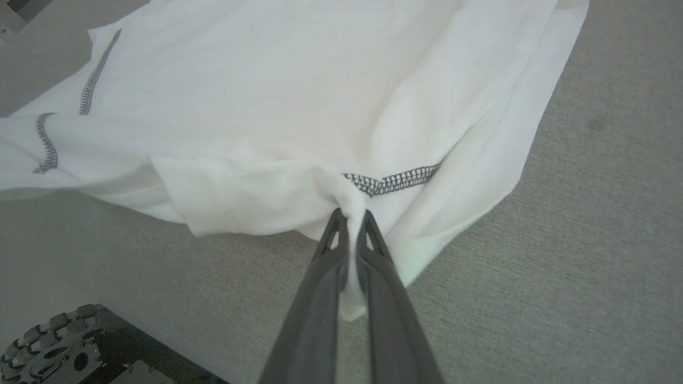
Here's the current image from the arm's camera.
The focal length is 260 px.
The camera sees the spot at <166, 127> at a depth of 20.3 cm.
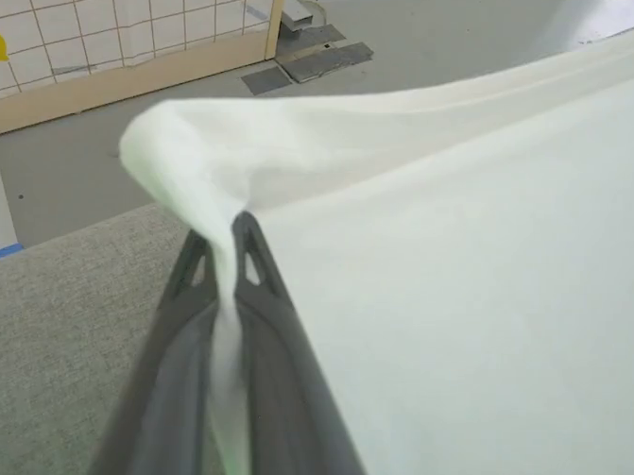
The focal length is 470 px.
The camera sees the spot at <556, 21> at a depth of 100.1 cm.
